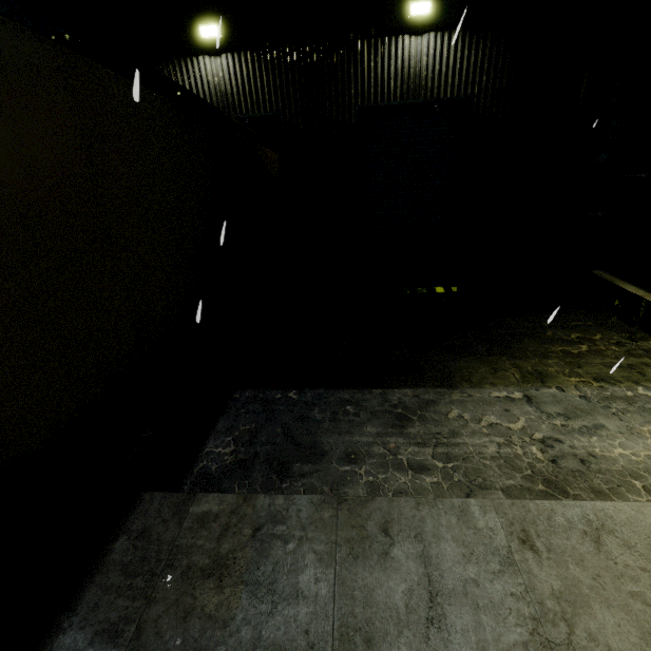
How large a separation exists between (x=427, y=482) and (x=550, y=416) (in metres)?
2.09

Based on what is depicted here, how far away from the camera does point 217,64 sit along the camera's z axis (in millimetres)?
8584

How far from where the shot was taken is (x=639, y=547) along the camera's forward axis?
2.40 m

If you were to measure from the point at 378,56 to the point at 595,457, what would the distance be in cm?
942

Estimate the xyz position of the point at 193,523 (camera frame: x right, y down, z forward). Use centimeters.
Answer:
(-107, 162, 275)

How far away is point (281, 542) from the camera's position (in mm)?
2572

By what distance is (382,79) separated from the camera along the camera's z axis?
27.9ft

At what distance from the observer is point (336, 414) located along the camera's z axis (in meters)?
4.71

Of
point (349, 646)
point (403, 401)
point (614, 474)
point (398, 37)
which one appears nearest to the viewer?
point (349, 646)

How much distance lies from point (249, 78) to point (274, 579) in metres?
10.4

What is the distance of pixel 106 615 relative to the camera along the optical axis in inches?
87.4

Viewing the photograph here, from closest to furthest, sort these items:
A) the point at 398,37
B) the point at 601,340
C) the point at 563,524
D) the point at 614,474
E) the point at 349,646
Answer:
1. the point at 349,646
2. the point at 563,524
3. the point at 614,474
4. the point at 601,340
5. the point at 398,37

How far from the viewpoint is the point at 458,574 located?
2.31 meters

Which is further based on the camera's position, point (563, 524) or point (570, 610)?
point (563, 524)

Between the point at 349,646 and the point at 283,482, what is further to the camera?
the point at 283,482

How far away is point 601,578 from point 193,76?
11.7 metres

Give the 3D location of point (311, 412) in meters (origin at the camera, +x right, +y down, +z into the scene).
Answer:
(-0.19, 1.24, 4.78)

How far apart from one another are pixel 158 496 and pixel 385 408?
293 centimetres

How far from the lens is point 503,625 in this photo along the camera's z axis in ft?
6.75

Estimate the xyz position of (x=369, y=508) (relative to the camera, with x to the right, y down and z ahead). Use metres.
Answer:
(0.36, 1.50, 2.78)

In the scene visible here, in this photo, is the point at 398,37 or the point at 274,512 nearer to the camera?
the point at 274,512

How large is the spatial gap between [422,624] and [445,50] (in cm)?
1069

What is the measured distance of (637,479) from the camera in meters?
3.46
